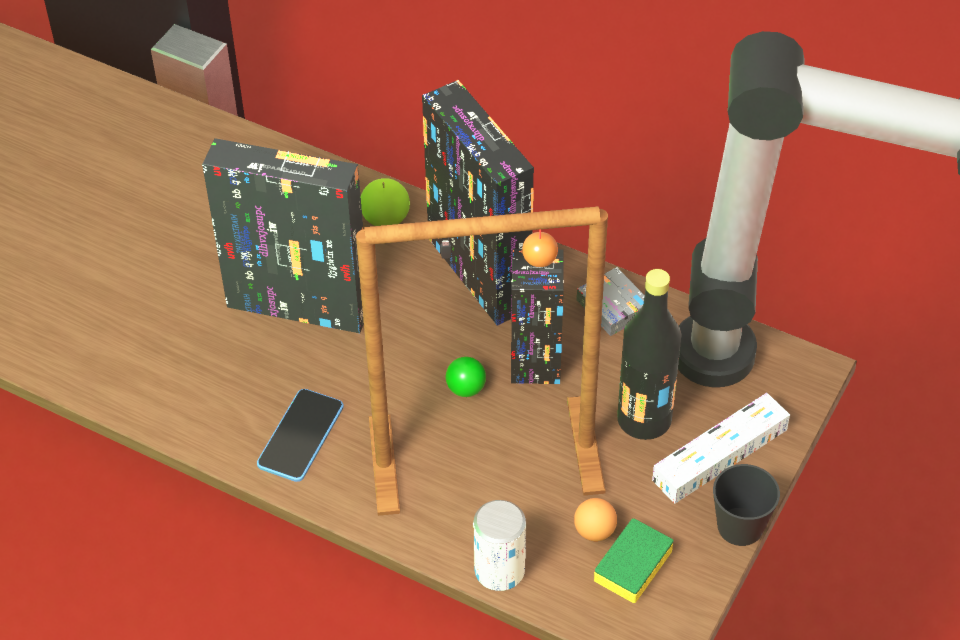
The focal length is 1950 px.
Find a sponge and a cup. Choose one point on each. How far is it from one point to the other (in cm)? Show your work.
Sponge: at (633, 560), depth ≈ 253.8 cm
Cup: at (744, 503), depth ≈ 261.0 cm
Difference in the image plane ≈ 16.8 cm
Depth difference = 261.0 - 253.8 = 7.2 cm
Distance = √(difference in the image plane² + depth difference²) = √(16.8² + 7.2²) = 18.3 cm
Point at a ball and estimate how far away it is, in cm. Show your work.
Pixel: (595, 519)
Edges: (574, 519), (616, 519)
Apparent span = 616 - 574 = 42 px
Real span ≈ 5.5 cm
Depth = focal length · real span / apparent span = 1950 · 5.5 / 42 = 255.4 cm
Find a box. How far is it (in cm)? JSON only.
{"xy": [475, 187], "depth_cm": 266.2}
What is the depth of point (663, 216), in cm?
415.3
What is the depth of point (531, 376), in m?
2.742
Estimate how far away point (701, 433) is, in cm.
269.9
